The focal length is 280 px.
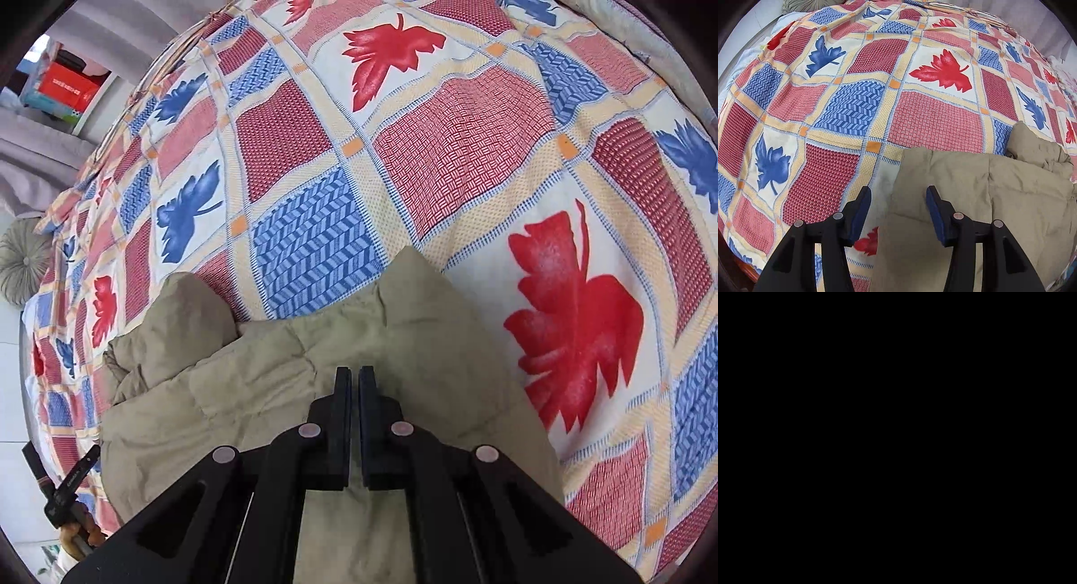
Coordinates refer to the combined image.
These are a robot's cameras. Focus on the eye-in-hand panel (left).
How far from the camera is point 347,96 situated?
0.676ft

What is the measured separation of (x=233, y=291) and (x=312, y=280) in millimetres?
81

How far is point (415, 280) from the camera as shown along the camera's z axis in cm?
12.8

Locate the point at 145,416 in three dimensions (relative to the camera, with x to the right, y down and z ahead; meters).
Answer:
(-0.157, 0.082, 0.154)

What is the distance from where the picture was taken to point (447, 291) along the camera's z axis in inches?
4.81

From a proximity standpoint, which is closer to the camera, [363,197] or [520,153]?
[520,153]

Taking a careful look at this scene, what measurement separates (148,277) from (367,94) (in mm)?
351

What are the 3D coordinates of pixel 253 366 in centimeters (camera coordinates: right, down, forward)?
(-5.6, 3.4, 14.7)

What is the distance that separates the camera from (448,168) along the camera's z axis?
0.152 meters

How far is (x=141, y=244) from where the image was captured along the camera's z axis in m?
0.330

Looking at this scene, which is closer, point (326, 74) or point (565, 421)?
point (565, 421)

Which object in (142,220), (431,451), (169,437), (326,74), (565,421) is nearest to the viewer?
(431,451)

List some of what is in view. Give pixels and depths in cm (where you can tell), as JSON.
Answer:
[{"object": "red box", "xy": [67, 88]}, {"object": "coat", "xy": [269, 382], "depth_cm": 14.5}]

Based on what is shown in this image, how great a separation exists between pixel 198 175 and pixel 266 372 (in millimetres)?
284

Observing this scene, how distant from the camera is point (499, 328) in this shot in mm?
132

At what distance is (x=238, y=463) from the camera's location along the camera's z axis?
0.214 feet

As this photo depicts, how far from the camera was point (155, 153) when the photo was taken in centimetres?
34.0

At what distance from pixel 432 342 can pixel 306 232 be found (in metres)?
0.127
